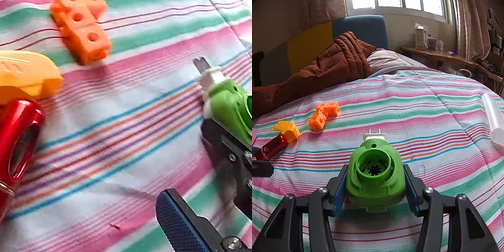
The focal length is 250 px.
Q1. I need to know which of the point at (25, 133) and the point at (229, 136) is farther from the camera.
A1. point at (229, 136)

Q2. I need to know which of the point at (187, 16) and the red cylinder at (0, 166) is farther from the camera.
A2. point at (187, 16)

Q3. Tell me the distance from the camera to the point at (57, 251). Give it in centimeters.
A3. 11.9

